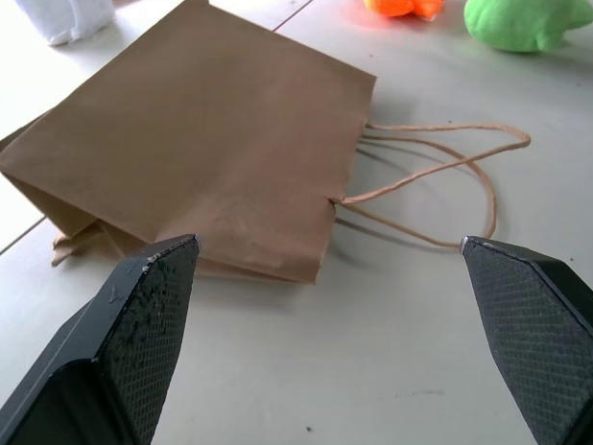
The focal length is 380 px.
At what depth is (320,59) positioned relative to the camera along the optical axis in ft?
0.936

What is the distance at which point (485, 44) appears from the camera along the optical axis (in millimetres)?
355

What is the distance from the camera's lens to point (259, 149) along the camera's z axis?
224 millimetres

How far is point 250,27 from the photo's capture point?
28.7cm

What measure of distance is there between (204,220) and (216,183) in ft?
0.082

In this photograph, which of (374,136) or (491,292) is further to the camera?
(374,136)

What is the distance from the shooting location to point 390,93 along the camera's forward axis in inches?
12.03

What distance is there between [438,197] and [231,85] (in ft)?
0.487

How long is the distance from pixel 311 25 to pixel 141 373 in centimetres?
39.5

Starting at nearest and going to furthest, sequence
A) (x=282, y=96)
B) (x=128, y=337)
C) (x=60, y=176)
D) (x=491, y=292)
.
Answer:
(x=128, y=337) < (x=491, y=292) < (x=60, y=176) < (x=282, y=96)

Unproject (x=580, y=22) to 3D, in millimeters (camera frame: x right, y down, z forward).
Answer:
(238, -168, 320)

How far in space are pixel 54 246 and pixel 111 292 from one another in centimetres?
18.5

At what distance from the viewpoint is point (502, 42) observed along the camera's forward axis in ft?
1.066

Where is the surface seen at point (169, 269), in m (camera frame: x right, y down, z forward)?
(-0.027, 0.010, 0.081)

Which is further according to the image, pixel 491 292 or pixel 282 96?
pixel 282 96

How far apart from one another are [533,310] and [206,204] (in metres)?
0.153

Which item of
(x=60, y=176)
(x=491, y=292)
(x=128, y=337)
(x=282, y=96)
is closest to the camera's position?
(x=128, y=337)

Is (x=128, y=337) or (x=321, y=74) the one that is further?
(x=321, y=74)

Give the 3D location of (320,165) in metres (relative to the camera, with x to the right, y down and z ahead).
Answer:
(0.014, -0.034, 0.225)

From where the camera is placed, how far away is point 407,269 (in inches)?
7.80

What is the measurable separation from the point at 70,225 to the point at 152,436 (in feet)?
0.550

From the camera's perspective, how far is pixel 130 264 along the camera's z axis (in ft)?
0.243

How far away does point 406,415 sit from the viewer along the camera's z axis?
0.152 metres
